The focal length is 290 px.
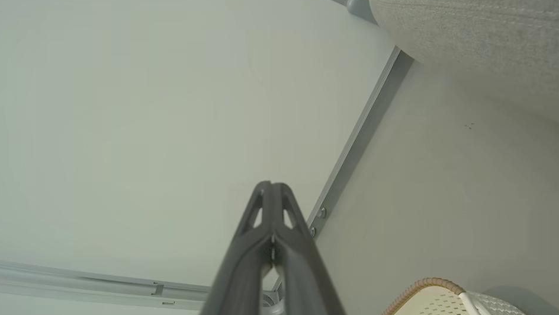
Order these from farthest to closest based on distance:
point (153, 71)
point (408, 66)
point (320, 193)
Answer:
point (320, 193) → point (408, 66) → point (153, 71)

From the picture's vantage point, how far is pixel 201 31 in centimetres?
60.0

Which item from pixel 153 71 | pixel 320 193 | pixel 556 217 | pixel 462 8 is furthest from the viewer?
pixel 320 193

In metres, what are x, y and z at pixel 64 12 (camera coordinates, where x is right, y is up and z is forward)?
(-0.419, 0.283, 0.536)

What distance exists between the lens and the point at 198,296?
838mm

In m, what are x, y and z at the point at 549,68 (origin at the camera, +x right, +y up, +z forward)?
(0.173, 0.057, 0.189)

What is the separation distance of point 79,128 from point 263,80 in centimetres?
44.7

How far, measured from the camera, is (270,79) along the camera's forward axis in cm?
67.1

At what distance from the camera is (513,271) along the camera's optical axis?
414mm

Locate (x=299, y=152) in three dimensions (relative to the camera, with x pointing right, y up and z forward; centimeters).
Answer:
(5.3, 1.3, 77.5)

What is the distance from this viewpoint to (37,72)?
0.57 m

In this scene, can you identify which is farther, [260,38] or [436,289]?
[260,38]

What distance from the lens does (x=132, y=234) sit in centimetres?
82.5

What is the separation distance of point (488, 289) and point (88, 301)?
2.859ft

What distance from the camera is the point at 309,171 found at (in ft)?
2.66

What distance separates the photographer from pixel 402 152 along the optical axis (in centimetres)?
69.3

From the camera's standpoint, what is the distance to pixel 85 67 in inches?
23.33

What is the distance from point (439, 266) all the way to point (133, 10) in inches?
29.73

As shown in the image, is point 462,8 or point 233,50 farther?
point 233,50

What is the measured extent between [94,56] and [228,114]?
30.8 cm

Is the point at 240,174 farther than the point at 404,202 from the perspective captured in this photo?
Yes

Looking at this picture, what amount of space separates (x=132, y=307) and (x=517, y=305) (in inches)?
32.21

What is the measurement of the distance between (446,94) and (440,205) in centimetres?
23.1
